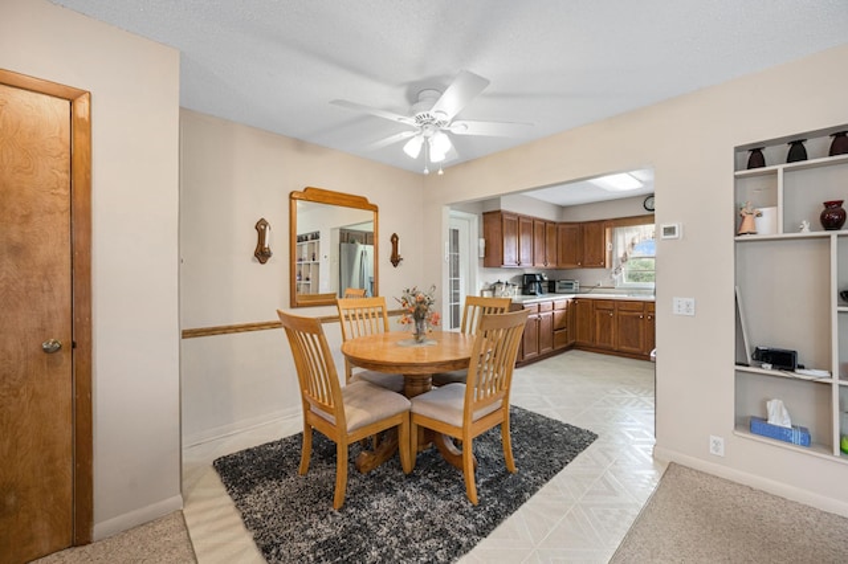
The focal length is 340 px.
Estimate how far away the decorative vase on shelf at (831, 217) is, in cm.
186.8
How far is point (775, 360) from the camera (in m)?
2.051
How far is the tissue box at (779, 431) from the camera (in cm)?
202.1
